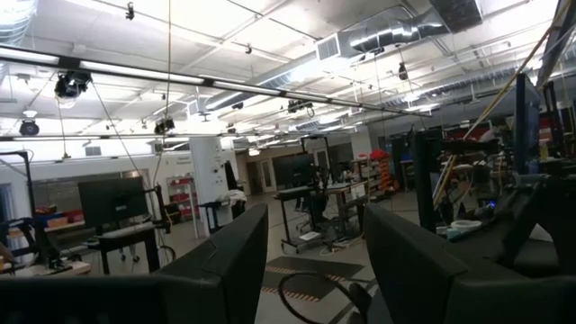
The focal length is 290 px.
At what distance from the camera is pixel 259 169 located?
586.0cm

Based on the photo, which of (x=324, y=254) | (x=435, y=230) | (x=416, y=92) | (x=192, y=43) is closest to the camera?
(x=435, y=230)

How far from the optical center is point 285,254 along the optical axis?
4252 millimetres

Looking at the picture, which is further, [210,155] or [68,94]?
[210,155]

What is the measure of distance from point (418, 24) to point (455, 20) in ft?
1.26

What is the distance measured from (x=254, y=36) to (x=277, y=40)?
0.32 meters

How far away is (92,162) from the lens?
4816mm

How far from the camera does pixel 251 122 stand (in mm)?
5685

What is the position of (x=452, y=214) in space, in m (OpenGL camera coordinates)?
(0.682, -0.211, -1.223)

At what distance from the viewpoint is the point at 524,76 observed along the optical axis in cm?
74.3

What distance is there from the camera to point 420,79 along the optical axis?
5.21 meters

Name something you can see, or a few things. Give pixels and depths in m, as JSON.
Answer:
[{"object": "monitor", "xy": [113, 202], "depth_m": 2.777}]

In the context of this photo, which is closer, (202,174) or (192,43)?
(192,43)

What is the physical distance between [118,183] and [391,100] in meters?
4.58

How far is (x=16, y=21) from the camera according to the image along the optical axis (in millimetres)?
2075

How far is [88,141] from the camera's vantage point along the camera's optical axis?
4.86m

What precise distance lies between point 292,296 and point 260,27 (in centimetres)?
298.8

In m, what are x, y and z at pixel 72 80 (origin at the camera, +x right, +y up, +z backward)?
(-2.666, 1.029, -3.524)
